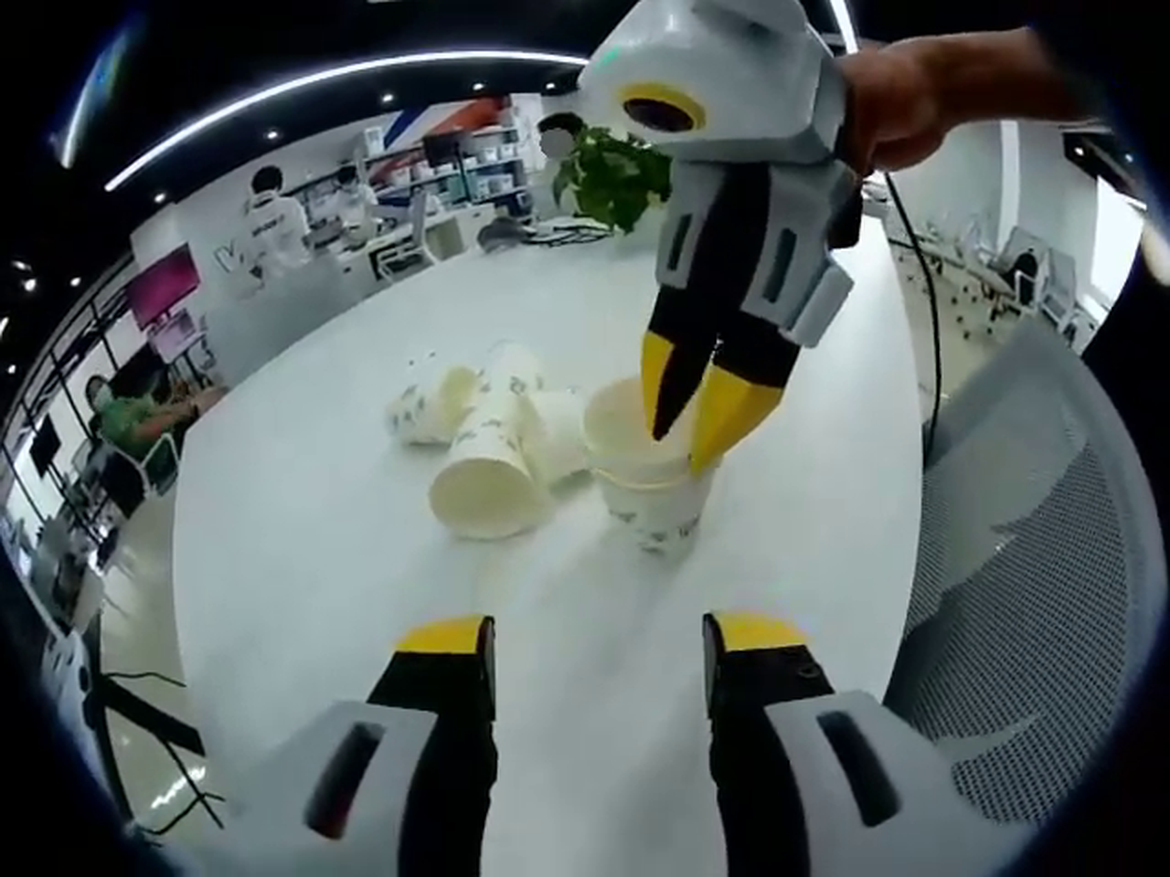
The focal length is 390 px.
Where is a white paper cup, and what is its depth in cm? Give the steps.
Location: (554, 446)
Edge pixels: (552, 391), (557, 482)
Size in pixels = √((557 − 552)² + (482 − 391)²) = 91 px
Physical size ≈ 6.5 cm
Depth = focal length × physical size / size in pixels = 390 × 6.5 / 91 = 27.9 cm
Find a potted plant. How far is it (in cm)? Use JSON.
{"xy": [615, 178], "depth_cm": 65.0}
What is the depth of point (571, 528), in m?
0.268
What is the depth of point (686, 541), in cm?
23.2
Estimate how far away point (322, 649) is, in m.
0.201
